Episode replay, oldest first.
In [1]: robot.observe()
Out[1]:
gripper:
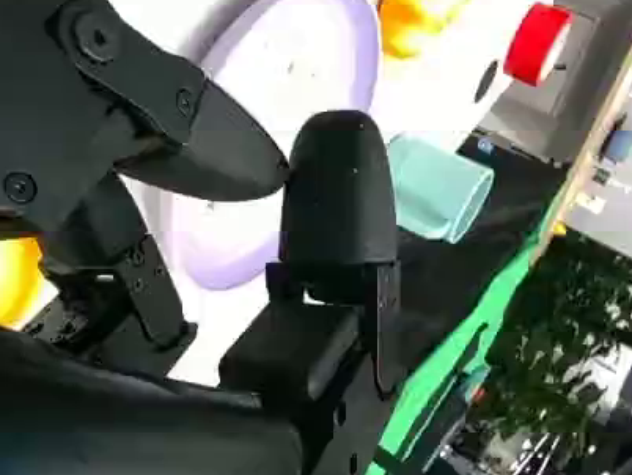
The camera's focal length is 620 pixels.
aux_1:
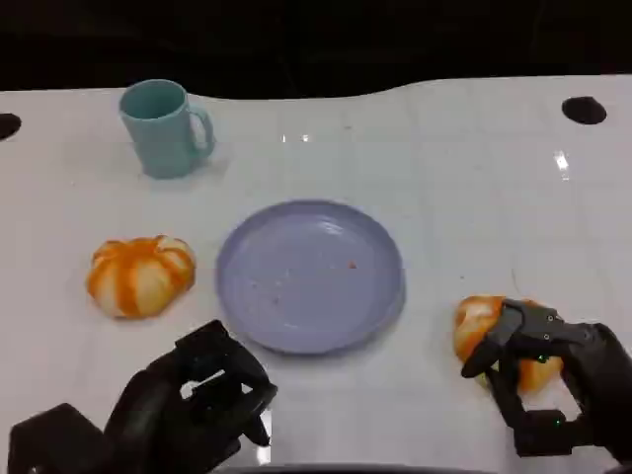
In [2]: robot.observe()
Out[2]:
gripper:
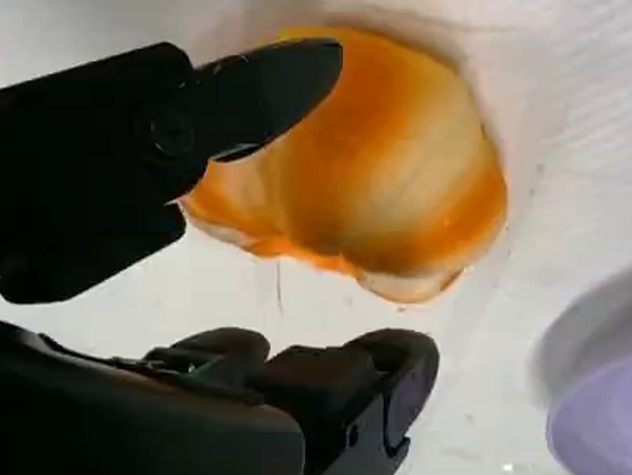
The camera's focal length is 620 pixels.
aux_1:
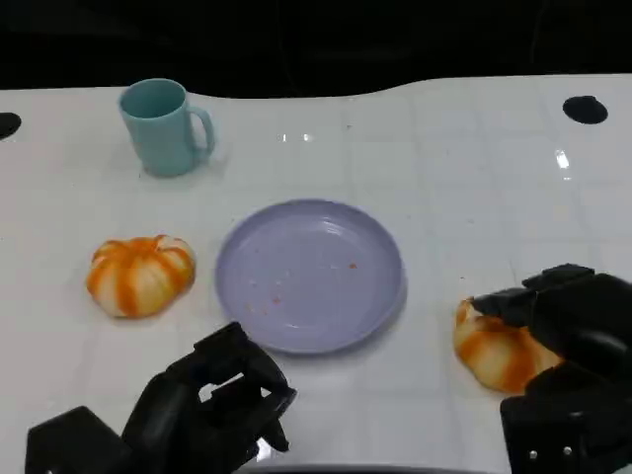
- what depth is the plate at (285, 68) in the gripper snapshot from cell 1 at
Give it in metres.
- approximately 0.367 metres
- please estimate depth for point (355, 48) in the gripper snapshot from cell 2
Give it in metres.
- approximately 0.169 metres
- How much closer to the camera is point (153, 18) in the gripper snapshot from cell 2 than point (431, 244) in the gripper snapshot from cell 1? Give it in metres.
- 0.859 metres
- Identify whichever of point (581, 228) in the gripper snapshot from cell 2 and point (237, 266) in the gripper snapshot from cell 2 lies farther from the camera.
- point (237, 266) in the gripper snapshot from cell 2
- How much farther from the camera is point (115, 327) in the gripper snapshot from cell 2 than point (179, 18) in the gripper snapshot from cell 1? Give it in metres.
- 0.054 metres
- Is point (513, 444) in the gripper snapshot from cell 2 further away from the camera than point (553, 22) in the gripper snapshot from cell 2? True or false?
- true
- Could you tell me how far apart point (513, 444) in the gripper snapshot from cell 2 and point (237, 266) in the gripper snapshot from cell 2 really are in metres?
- approximately 0.179 metres
